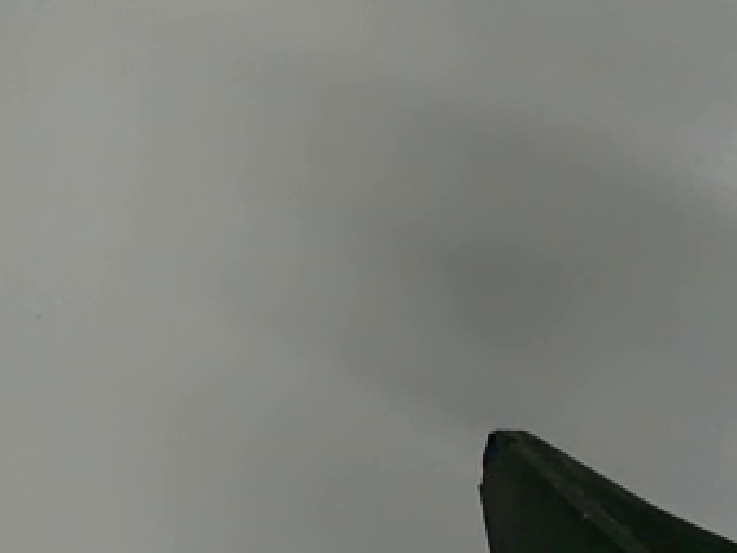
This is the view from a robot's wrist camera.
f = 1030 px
(1) Is pixel (694,297) farther from the camera than pixel (32,549), or is it the other way around? Answer in a sentence.
Solution: Pixel (32,549) is further.
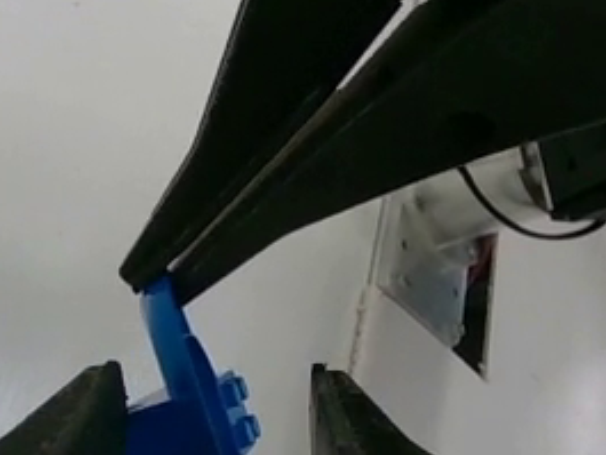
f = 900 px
(2) Is pixel (108,35) farther from the camera than pixel (431,241), or is it the other way around? Answer in a sentence.
Solution: Pixel (431,241) is further.
